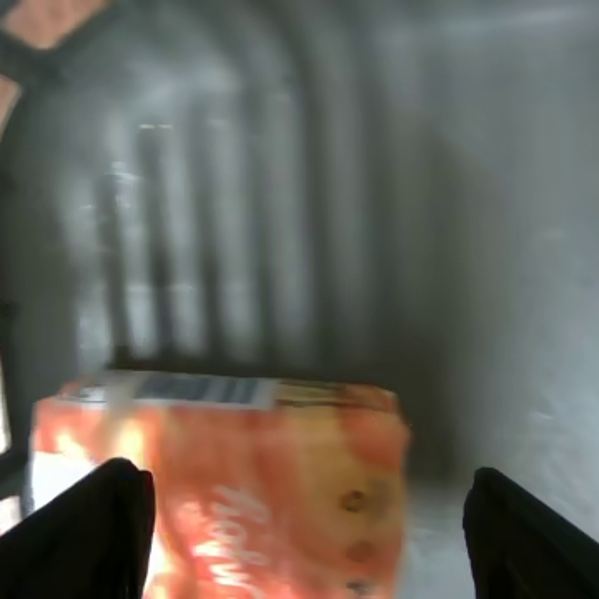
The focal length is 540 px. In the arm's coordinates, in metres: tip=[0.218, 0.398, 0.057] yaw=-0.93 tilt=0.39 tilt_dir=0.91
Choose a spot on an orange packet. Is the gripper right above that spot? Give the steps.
Orange packet: pixel (253, 483)
Going straight down, the gripper lands at: (303, 479)
Error right in the picture ≈ -0.010 m
Error up in the picture ≈ -0.001 m
Picture right, in the arm's axes = (cos(yaw), sin(yaw)) = (cos(-0.93), sin(-0.93)) = (0.598, -0.802)
Picture up, in the arm's axes = (-sin(yaw), cos(yaw)) = (0.802, 0.598)
Move = error right × picture right + error up × picture up = -0.010 × (0.598, -0.802) + (-0.001) × (0.802, 0.598) = (-0.007, 0.007) m
Target = tip + move = (0.218, 0.398) + (-0.007, 0.007) = (0.211, 0.405) m
Distance to move = √((-0.007)² + 0.007²) = 0.010 m
Lined up (within 0.02 m)? 0.010 < 0.02, so yes
